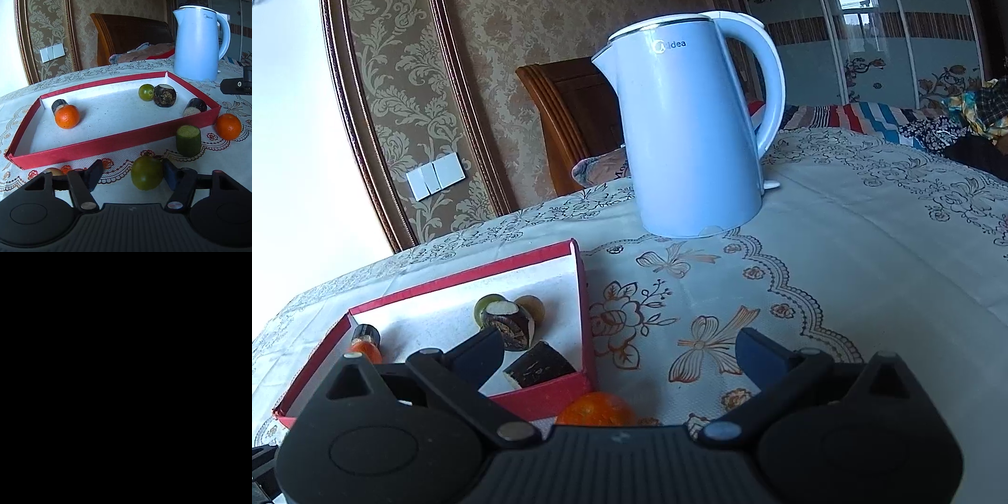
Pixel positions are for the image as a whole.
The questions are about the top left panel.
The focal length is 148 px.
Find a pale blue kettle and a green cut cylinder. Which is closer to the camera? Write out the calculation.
Pale blue kettle: pixel (199, 43), depth ≈ 33.9 cm
Green cut cylinder: pixel (188, 141), depth ≈ 16.5 cm
Comparison: 16.5 < 33.9
Closer: green cut cylinder
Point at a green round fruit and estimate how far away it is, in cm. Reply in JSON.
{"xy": [147, 173], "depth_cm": 12.7}
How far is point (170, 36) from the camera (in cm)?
225.0
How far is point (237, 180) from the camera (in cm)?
13.5
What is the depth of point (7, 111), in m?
0.327
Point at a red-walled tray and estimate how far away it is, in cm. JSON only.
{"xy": [94, 147], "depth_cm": 17.4}
